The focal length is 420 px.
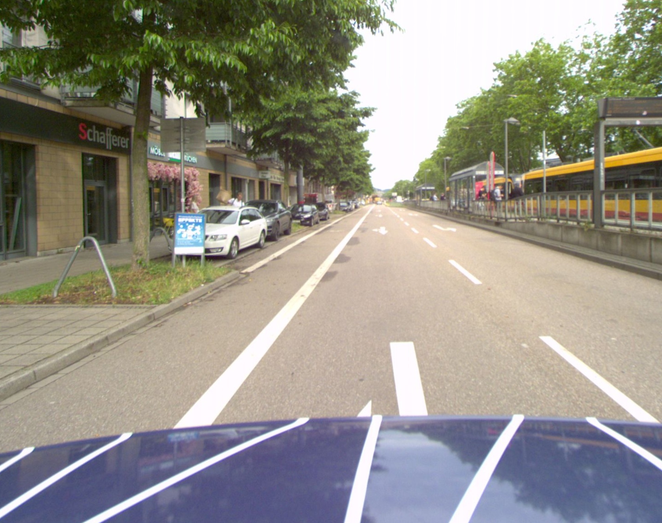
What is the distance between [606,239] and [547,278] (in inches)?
93.9

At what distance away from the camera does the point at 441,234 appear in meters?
18.4

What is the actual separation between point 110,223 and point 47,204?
3.11 m

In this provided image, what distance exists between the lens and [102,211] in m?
15.0

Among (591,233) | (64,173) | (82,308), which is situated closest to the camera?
(82,308)

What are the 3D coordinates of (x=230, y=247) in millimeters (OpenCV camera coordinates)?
(-2645, -414, 11883)

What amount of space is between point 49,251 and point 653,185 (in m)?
24.4

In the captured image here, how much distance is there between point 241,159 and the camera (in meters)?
27.5

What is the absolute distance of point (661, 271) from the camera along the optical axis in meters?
7.24

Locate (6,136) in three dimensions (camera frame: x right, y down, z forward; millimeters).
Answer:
(-7657, -3028, 10641)

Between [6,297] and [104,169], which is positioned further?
[104,169]

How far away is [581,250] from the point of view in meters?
10.2

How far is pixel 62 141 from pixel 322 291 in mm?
9214

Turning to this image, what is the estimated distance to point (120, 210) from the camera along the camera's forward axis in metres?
15.3

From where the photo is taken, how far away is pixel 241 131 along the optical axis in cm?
2321

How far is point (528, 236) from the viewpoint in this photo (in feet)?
46.0

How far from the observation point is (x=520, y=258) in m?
10.6

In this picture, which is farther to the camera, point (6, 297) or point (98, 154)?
point (98, 154)

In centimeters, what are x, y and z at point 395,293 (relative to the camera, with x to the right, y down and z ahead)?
(121, 57, 760)

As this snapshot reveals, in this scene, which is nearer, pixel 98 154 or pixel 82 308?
pixel 82 308

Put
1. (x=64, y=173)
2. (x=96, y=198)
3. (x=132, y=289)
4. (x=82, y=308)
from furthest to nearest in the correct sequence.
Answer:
(x=96, y=198) → (x=64, y=173) → (x=132, y=289) → (x=82, y=308)

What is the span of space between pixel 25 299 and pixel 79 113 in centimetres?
734

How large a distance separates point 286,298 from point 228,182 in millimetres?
18631
